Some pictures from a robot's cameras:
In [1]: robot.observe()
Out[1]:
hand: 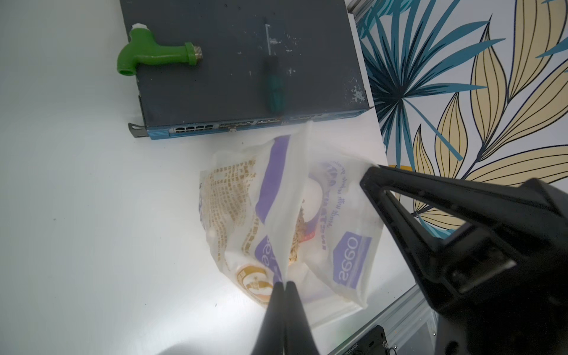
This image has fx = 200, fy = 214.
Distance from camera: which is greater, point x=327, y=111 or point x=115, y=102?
point x=327, y=111
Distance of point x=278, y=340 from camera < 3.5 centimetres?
No
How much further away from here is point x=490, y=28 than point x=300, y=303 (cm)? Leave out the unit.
28.3
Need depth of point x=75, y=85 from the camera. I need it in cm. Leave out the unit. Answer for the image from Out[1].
27.2
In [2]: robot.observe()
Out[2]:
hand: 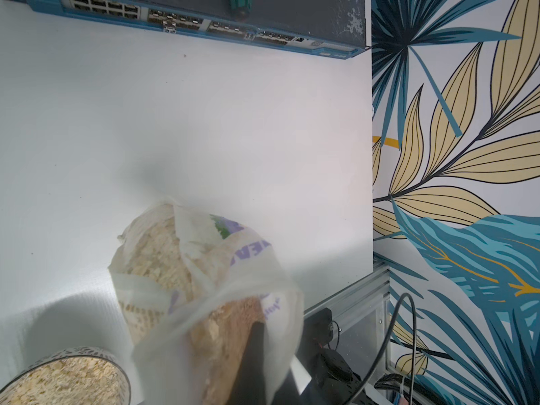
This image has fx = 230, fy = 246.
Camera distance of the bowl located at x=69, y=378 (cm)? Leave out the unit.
21.8
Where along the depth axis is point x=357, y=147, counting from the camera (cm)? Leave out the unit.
48.2
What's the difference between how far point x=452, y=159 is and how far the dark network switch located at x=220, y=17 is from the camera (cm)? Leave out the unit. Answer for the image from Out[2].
17.5
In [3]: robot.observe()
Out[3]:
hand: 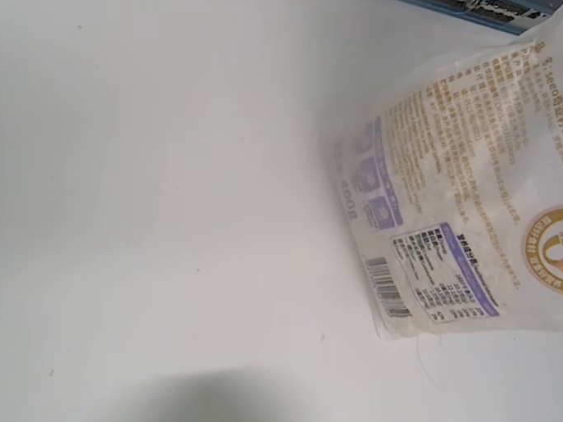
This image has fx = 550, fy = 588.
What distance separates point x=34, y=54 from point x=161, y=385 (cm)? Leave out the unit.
18.6
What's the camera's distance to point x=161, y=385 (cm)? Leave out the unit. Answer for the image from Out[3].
30.3
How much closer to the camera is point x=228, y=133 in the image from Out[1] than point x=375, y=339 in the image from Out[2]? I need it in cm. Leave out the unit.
23.8
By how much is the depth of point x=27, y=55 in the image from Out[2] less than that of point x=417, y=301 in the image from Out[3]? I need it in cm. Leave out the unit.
16.0
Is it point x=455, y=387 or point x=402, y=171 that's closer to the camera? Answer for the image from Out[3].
point x=402, y=171
